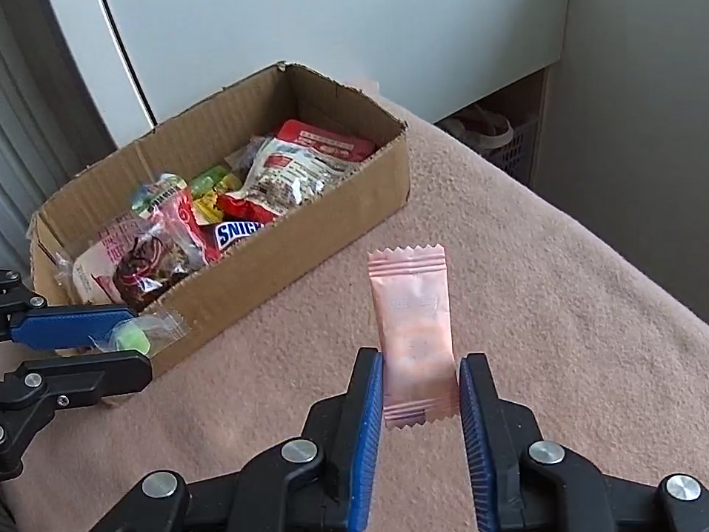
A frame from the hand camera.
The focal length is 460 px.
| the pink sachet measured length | 53 millimeters |
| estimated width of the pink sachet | 21 millimeters |
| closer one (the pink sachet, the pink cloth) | the pink sachet |
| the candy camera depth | 162 millimeters |
